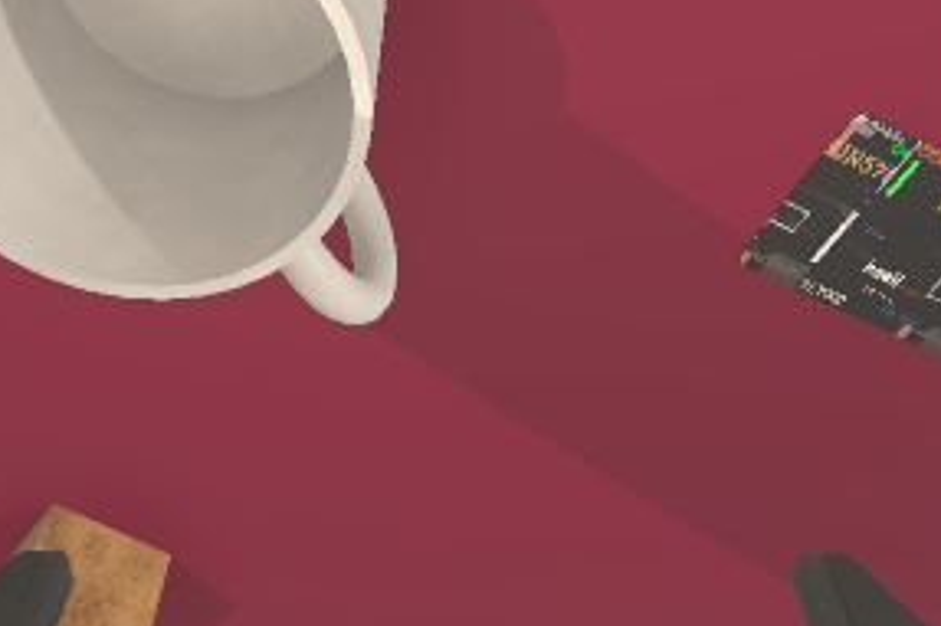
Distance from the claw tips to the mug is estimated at 17 cm.
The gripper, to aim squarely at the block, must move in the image down.
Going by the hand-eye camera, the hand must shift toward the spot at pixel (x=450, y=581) down.
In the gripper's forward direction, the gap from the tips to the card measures 16 cm.
